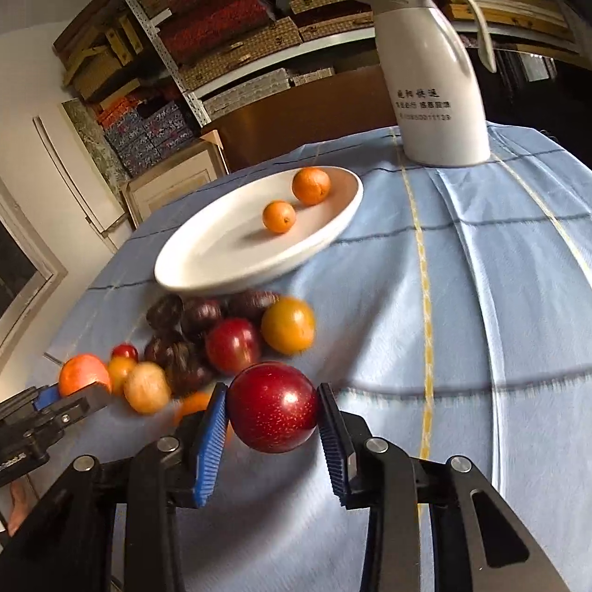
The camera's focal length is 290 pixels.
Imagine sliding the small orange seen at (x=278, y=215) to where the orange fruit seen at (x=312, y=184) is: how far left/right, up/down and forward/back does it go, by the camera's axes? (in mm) right by 39, up by 45, forward by 12
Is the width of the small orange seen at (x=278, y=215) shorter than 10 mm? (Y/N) N.
